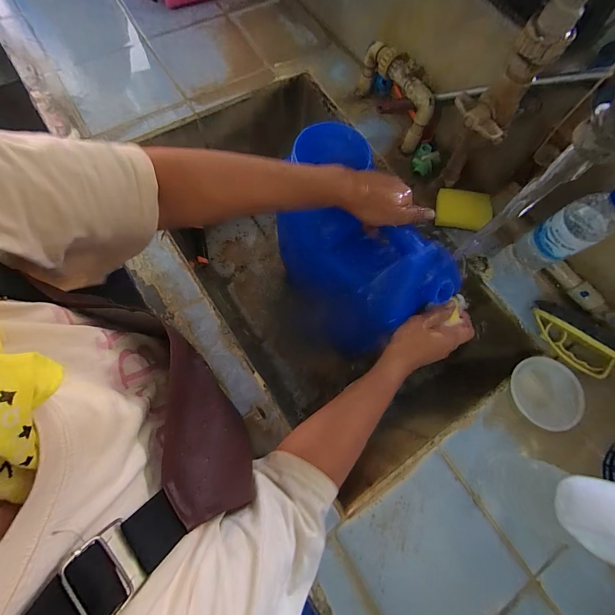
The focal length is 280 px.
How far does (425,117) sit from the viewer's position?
51.1 cm

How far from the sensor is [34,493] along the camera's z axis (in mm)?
131

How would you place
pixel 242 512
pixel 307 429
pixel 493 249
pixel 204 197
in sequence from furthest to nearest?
pixel 493 249 > pixel 307 429 > pixel 204 197 > pixel 242 512

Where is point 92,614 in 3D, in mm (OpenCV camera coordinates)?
(-97, 138, 128)

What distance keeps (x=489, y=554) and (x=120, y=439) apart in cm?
49.3

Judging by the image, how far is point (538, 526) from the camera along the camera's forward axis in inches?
13.30

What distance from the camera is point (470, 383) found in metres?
0.611

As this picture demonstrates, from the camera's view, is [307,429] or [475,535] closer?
[307,429]

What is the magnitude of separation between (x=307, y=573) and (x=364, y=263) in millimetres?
361

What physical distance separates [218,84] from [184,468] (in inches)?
28.41

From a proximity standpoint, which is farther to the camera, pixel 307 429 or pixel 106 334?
pixel 307 429

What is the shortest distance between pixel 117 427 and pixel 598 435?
0.648m

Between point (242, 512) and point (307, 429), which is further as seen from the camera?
point (307, 429)

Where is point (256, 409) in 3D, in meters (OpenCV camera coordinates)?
(-0.078, 0.155, 0.434)

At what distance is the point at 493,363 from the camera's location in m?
0.594

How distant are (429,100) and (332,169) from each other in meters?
0.305

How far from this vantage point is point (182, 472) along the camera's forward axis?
21.1 centimetres

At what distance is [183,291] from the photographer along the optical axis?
0.476 metres

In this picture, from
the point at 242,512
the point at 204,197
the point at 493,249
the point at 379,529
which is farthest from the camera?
the point at 493,249

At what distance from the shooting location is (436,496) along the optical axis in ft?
1.388

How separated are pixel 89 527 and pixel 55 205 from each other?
19.8cm

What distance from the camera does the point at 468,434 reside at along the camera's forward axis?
0.445 meters

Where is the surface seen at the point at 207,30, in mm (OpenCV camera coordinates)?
(-228, -633, 650)
